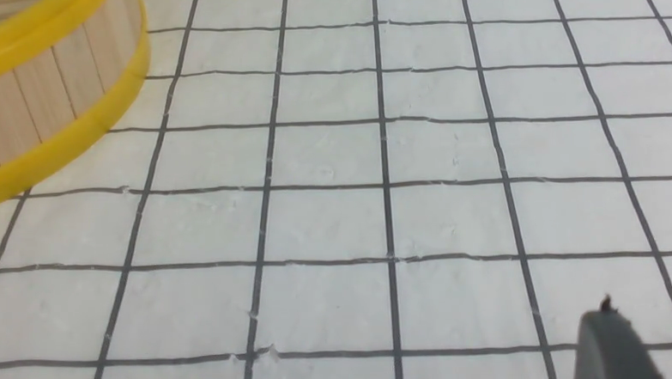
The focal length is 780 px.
The actual distance between the surface at 546,143 and the surface at 31,316 is close to 8.2 inches.
Of the two, the surface at 31,316 and the surface at 396,159, the farther is the surface at 396,159.
The range from the camera to the surface at 373,129 is 13.3 inches.
Measured point to point, the surface at 373,129 and the surface at 283,87 are 2.1 inches apart.
